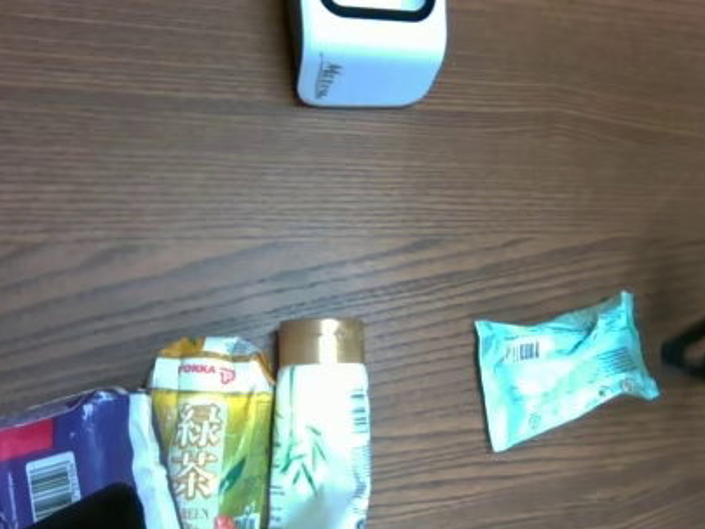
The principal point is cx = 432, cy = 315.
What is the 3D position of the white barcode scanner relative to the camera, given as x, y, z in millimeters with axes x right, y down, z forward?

(-36, -159, 328)

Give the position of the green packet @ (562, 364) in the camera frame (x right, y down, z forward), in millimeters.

(93, 34, 401)

